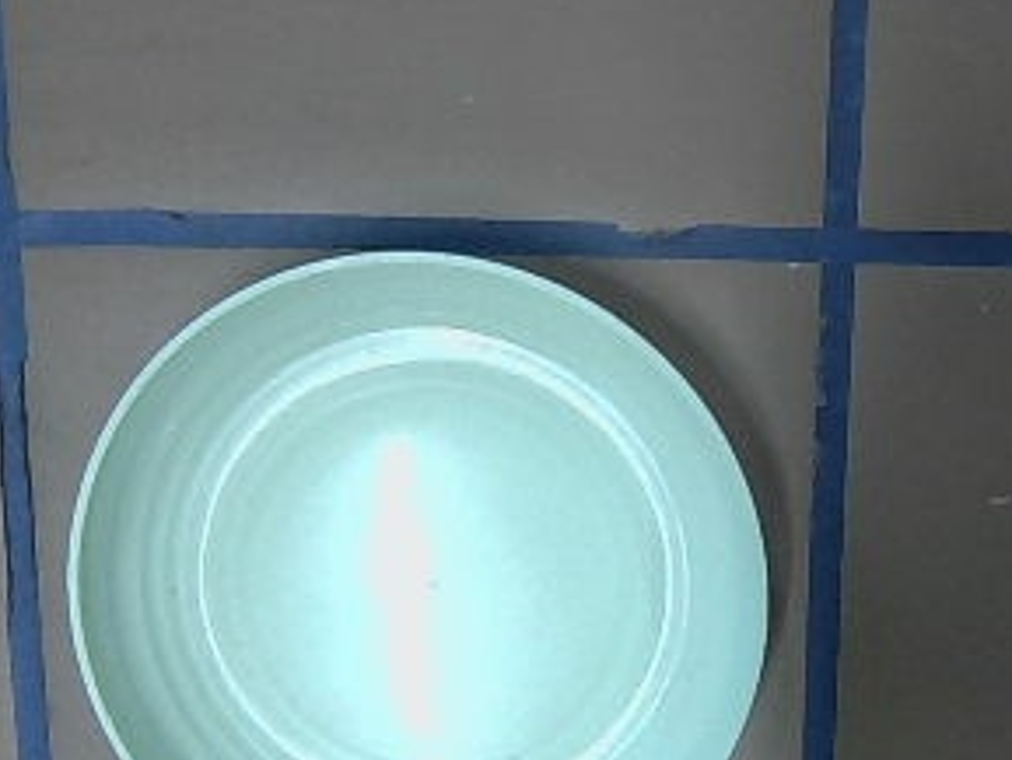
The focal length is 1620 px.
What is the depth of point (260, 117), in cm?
46.6
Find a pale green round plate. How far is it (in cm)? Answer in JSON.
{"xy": [418, 583], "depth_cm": 48.3}
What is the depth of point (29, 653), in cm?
48.9
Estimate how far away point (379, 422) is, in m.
0.475
